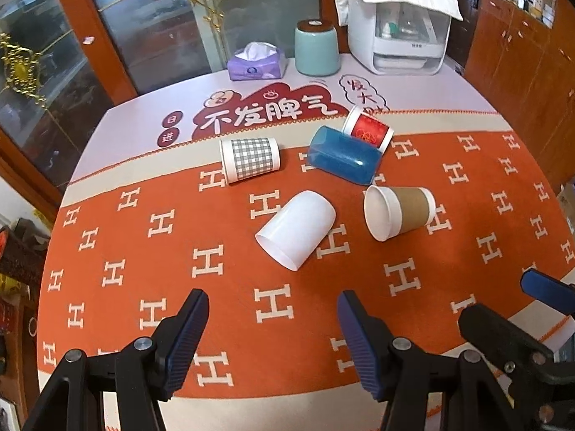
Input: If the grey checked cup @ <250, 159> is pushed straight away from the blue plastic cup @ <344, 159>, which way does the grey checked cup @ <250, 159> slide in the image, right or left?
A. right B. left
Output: B
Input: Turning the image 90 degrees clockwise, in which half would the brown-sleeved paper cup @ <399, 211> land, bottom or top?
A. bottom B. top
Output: A
